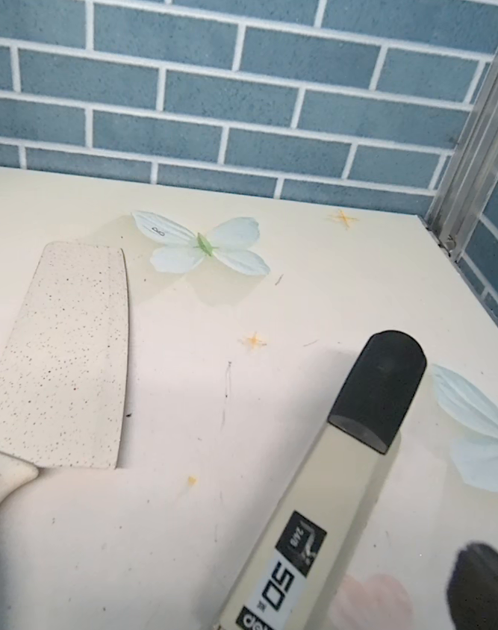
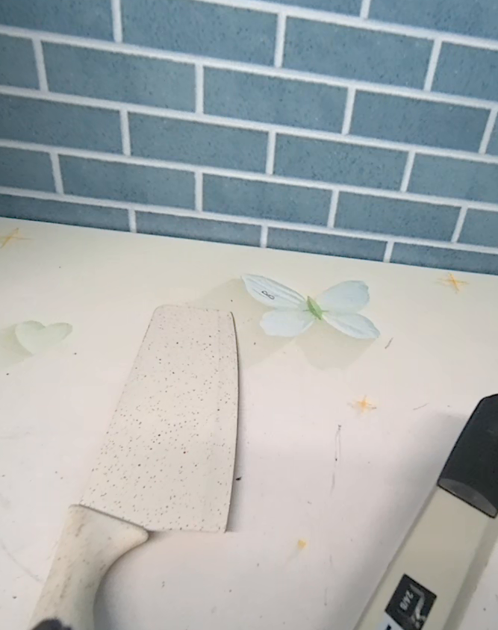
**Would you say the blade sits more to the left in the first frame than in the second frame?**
yes

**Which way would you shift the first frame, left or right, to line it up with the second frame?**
right

